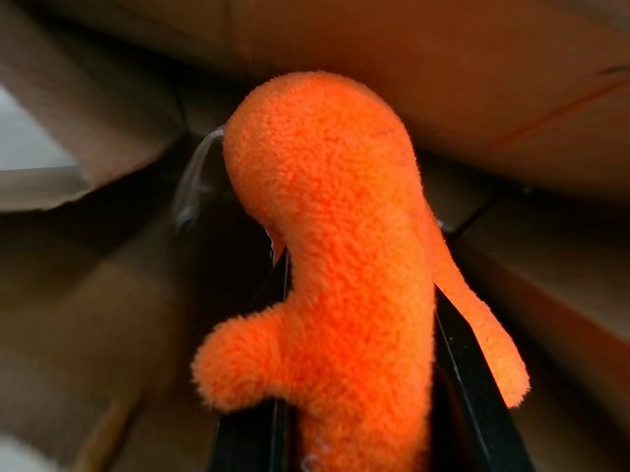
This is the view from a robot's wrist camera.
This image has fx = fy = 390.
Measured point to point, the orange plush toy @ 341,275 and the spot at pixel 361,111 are 3.7 cm apart.
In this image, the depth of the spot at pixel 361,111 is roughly 8.0 cm.
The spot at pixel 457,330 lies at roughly 6.8 cm from the camera.
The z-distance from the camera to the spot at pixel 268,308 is 6.9 cm.
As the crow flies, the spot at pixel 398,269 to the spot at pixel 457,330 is 1.7 cm.
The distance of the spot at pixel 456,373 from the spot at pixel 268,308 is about 3.3 cm.
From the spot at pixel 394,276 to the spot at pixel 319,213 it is 1.7 cm.
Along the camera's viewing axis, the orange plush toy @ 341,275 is 6.2 cm out.
